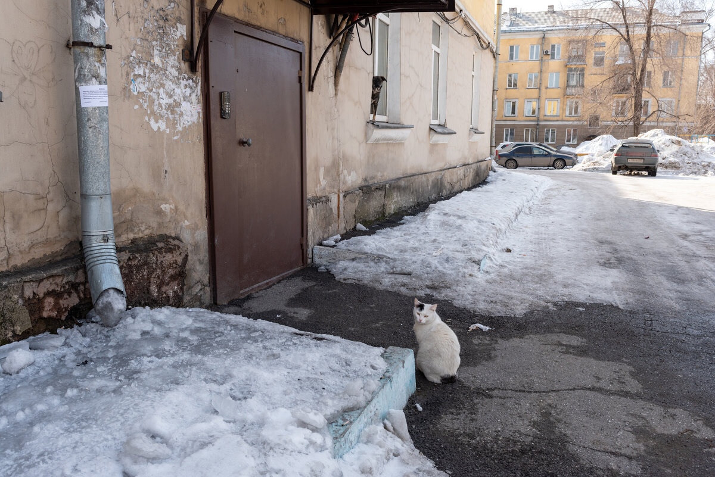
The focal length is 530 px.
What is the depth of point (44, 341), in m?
2.680
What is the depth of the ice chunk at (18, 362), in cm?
238.9
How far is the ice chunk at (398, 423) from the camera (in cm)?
252.0
